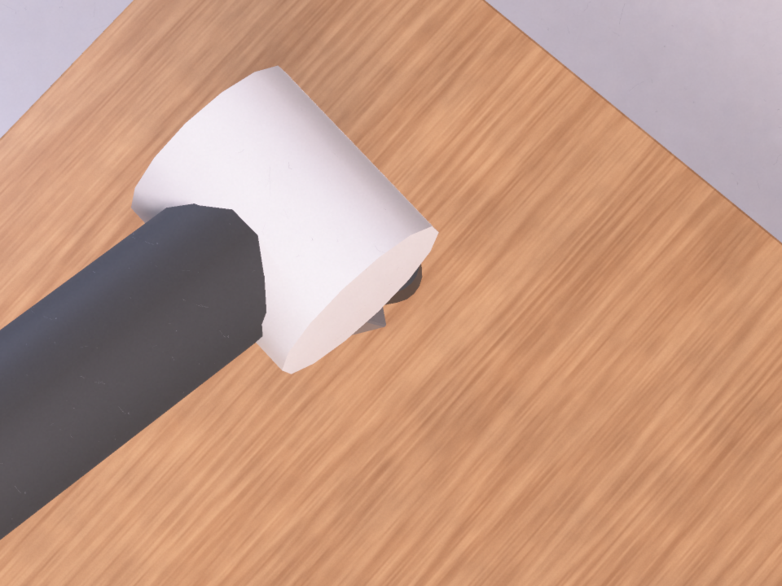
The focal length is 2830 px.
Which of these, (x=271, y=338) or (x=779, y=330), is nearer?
(x=271, y=338)

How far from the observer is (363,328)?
1.665 metres

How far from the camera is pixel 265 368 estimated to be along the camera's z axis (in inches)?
74.58

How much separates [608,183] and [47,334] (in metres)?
0.688

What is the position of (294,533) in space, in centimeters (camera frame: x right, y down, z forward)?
(-6.4, 15.8, 186.5)

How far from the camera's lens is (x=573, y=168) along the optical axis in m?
1.933

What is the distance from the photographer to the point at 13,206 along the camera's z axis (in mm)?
1922

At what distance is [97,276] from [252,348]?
1.829 ft

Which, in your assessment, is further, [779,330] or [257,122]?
[779,330]

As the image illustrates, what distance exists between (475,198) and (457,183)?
0.016m

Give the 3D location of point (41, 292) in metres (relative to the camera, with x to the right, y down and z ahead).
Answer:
(-0.235, 0.000, 1.906)

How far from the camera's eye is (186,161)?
4.489 feet

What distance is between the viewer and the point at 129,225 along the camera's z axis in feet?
6.298

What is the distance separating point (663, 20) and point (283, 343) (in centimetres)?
131.1

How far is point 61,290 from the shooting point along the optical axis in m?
1.348

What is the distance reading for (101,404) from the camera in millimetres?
1319

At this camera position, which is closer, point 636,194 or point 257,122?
point 257,122

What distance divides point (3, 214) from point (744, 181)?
0.876 metres

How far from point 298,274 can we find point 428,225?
0.241 feet

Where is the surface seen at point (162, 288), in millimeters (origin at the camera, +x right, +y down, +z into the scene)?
(-108, -2, 1339)

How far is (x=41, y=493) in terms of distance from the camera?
1.317 metres
